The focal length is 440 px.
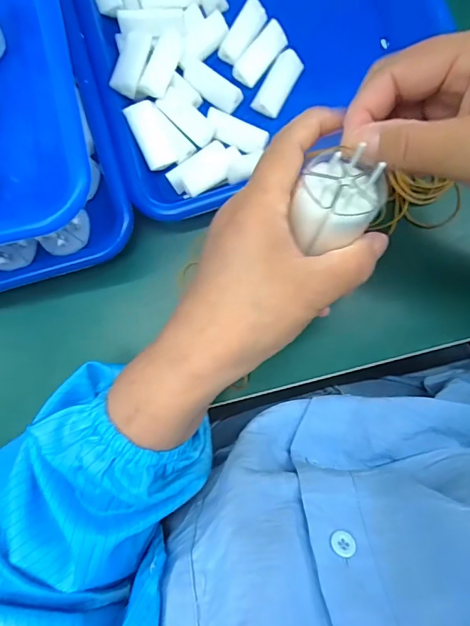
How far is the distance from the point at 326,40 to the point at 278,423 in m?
0.286

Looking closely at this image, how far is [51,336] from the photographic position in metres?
0.372

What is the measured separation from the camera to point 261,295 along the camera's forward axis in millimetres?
202

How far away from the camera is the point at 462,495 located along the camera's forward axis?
8.94 inches

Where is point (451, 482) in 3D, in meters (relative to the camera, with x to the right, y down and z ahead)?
(0.120, 0.094, 0.241)

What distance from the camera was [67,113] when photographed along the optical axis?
0.746ft

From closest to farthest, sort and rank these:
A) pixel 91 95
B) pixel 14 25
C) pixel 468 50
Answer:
1. pixel 468 50
2. pixel 14 25
3. pixel 91 95

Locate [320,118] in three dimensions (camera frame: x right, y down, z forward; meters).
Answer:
(0.043, -0.099, 0.222)

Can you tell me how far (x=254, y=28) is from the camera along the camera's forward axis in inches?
12.78

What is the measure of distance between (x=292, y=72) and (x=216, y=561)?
319 millimetres

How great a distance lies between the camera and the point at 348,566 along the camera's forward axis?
8.16 inches

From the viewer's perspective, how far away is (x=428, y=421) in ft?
0.955

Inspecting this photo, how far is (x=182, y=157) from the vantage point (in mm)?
317

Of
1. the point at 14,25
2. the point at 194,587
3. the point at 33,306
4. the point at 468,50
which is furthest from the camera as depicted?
the point at 33,306

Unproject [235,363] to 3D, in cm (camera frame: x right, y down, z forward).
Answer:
(0.0, 2.4, 20.7)

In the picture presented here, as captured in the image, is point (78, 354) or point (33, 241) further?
point (78, 354)

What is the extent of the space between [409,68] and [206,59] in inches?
7.10

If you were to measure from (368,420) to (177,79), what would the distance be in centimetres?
27.5

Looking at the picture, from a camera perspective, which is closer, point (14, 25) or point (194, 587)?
point (194, 587)

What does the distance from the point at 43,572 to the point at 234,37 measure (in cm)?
36.3

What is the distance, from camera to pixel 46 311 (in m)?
0.367

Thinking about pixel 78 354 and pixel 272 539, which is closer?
pixel 272 539

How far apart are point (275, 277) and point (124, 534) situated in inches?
5.93
